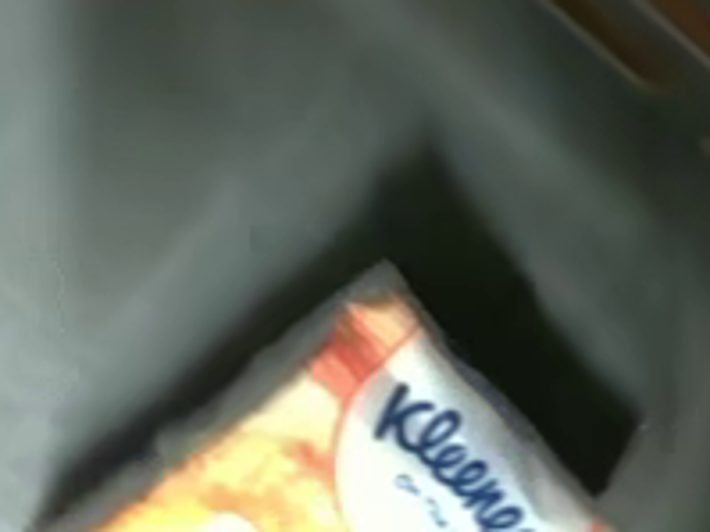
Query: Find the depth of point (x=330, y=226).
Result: In camera coordinates, point (x=330, y=226) has a depth of 17.0 cm.
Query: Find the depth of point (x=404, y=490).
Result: In camera coordinates, point (x=404, y=490) has a depth of 14.7 cm.
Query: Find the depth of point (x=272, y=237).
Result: In camera coordinates, point (x=272, y=237) has a depth of 17.0 cm.
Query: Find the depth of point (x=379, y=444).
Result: In camera coordinates, point (x=379, y=444) has a depth of 14.6 cm.
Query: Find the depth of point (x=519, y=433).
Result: In camera coordinates, point (x=519, y=433) has a depth of 15.3 cm.
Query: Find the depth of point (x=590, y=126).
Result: In camera coordinates, point (x=590, y=126) has a depth of 16.6 cm.
